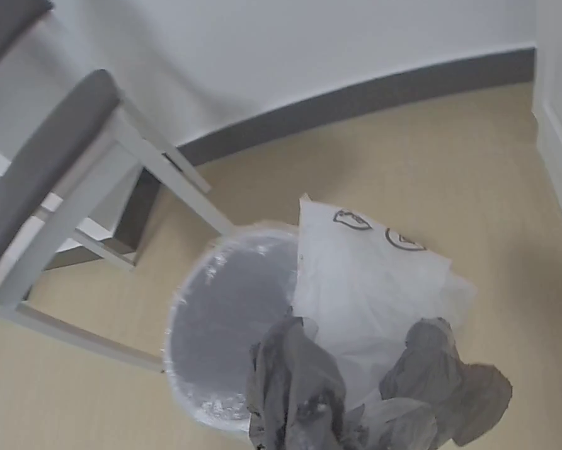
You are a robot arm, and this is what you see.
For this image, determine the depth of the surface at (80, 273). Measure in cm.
109.3 centimeters
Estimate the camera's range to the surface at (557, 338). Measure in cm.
35.3 centimeters
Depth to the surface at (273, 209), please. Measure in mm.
767 millimeters
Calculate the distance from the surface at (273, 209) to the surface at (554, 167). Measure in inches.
22.8 inches
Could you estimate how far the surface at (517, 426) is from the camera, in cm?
32.1 centimeters
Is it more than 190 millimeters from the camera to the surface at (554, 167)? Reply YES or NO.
YES
